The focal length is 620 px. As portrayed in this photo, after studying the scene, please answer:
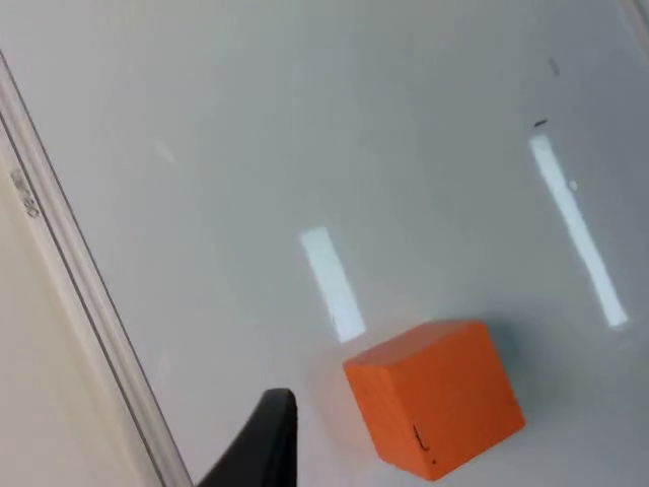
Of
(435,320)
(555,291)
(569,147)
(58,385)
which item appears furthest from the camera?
(569,147)

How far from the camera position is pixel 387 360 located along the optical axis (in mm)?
267

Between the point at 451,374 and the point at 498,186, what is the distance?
0.138 m

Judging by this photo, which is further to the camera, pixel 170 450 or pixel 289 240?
pixel 289 240

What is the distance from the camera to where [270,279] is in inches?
11.75

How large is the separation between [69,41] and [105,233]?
93 mm

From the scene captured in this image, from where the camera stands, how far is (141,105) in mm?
296

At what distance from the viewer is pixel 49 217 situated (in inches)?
10.73

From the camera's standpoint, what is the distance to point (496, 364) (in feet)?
0.883

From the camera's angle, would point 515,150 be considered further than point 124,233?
Yes

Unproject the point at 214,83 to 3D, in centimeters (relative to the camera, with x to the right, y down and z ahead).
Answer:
(-5.6, -8.5, 31.0)

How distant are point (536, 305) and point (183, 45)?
0.765 ft

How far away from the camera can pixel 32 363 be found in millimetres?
260

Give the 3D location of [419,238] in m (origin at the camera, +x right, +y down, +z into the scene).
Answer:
(0.049, -0.008, 0.331)

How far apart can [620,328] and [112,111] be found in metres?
0.301

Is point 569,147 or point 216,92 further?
point 569,147

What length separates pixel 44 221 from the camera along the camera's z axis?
0.272 m

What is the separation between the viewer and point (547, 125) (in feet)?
1.243

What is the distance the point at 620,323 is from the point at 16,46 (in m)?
0.348

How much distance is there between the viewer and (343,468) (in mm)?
293

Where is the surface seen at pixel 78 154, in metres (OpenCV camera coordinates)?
(-0.112, -0.045, 0.281)

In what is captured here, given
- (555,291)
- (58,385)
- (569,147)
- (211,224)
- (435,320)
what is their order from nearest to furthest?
(58,385) → (211,224) → (435,320) → (555,291) → (569,147)

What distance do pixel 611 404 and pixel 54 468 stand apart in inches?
11.33
